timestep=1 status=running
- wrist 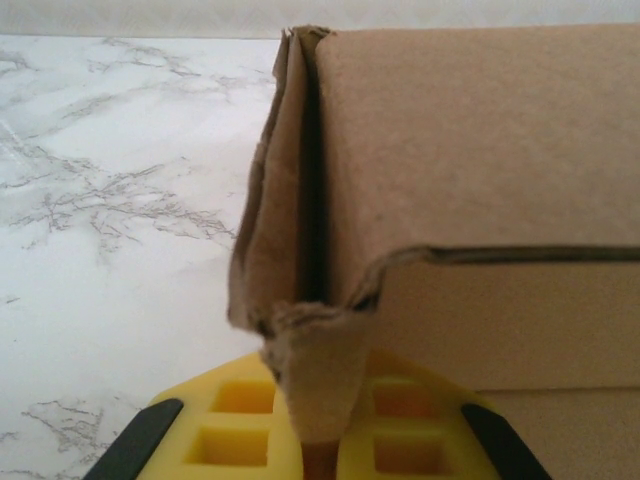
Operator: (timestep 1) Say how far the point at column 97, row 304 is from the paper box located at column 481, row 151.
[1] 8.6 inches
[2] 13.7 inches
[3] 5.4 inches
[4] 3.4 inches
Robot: 1
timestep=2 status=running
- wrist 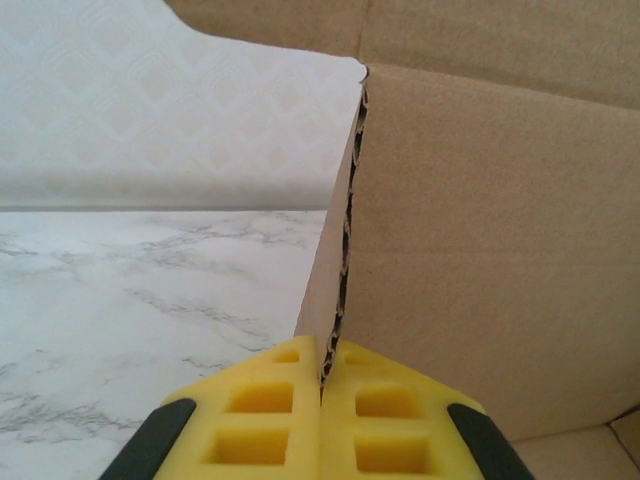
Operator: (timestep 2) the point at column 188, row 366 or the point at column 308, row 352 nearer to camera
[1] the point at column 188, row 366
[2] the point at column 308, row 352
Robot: 2
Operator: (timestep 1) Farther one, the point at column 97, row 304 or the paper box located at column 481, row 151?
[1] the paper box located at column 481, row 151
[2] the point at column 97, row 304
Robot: 2
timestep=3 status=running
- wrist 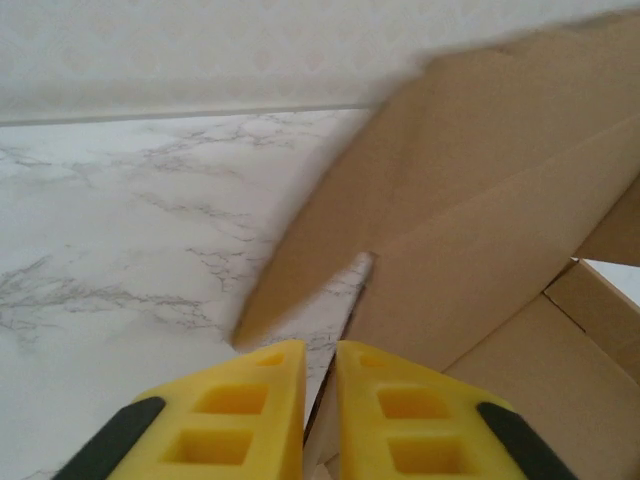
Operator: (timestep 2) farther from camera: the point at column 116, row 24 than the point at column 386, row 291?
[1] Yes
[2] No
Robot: 1
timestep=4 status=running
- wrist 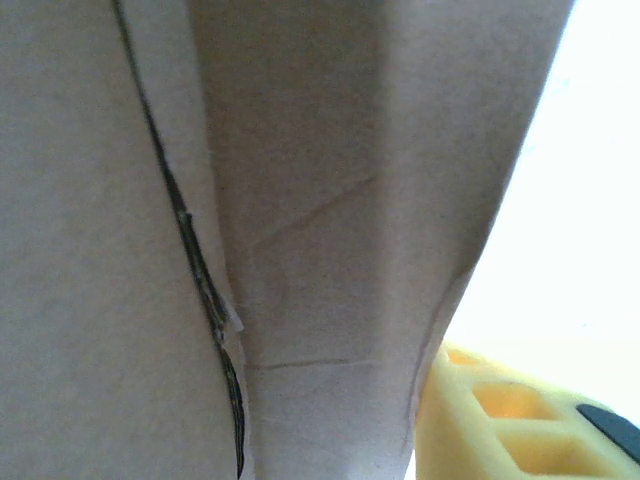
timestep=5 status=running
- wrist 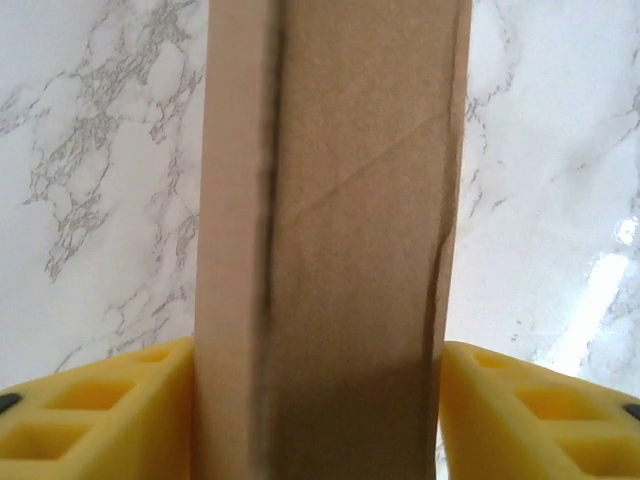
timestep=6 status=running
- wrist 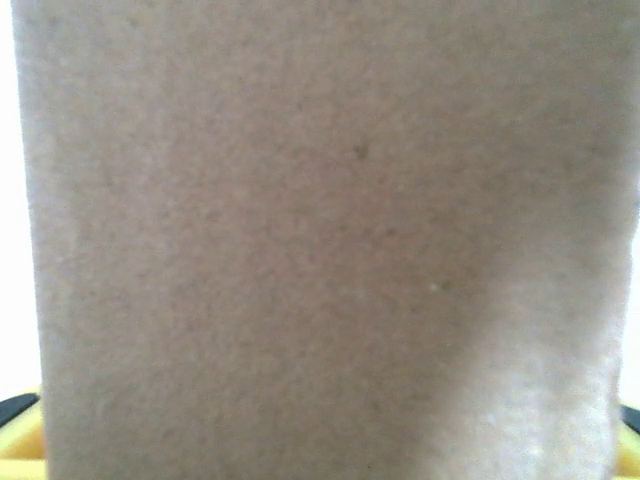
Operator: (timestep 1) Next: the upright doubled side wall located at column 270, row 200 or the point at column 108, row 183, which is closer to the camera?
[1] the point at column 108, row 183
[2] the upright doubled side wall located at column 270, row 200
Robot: 2
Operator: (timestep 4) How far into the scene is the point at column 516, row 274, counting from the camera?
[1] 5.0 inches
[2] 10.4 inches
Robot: 2
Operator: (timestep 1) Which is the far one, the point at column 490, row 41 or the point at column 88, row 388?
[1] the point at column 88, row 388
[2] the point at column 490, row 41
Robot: 1
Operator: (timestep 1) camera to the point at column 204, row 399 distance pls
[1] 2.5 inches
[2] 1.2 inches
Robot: 1
